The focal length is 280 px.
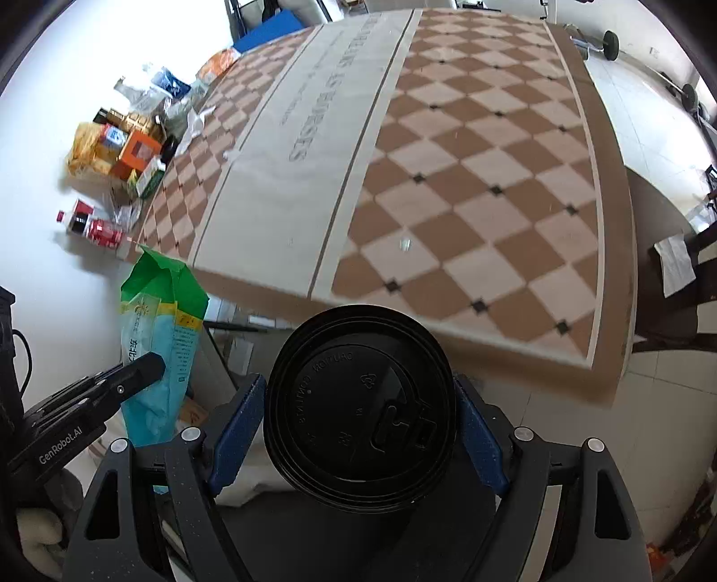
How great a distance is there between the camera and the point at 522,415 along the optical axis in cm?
77.4

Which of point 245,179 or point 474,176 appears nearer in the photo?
point 474,176

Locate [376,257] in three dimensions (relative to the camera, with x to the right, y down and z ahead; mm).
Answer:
(20, -45, 274)

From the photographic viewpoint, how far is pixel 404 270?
0.262 m

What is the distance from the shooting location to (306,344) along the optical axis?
0.368 ft

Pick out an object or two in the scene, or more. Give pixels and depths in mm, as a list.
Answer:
- checkered rug (471, 202): 249 mm
- black cup lid (361, 403): 102 mm

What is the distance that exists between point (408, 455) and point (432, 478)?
0.050 ft

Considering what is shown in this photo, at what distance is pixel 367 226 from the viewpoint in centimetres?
28.4

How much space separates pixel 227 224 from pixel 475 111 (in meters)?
0.375

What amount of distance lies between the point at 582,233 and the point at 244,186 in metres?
0.441

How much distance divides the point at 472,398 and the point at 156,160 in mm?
767

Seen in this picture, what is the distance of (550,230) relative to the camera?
21.6 cm

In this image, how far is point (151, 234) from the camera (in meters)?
0.464

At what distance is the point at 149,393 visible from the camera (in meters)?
0.142

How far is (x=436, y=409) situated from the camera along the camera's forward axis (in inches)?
3.87

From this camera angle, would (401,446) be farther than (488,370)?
No

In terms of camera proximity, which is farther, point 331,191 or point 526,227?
point 331,191

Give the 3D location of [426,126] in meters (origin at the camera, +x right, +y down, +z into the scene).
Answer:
(0.085, -0.216, 0.279)
